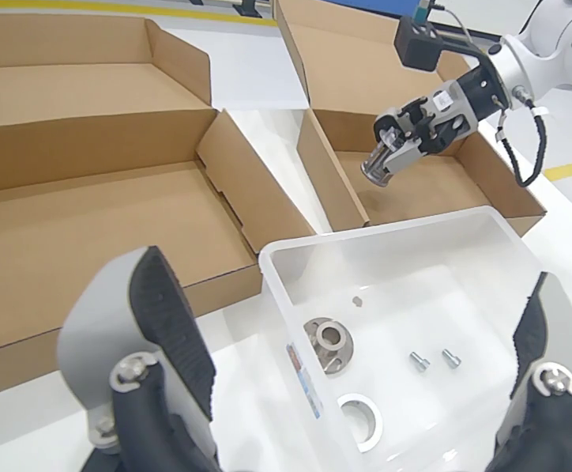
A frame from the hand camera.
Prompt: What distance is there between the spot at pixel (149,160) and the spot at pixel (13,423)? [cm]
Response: 29.1 centimetres

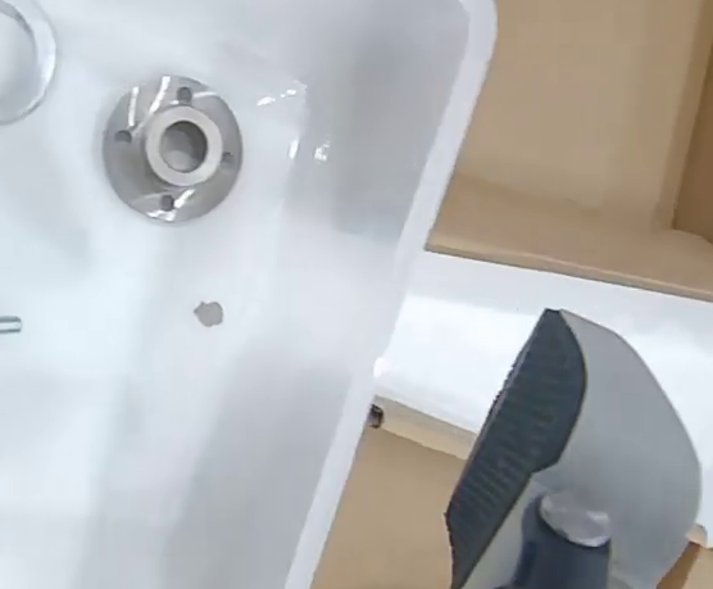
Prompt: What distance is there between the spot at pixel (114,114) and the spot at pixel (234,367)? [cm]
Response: 11.9 centimetres

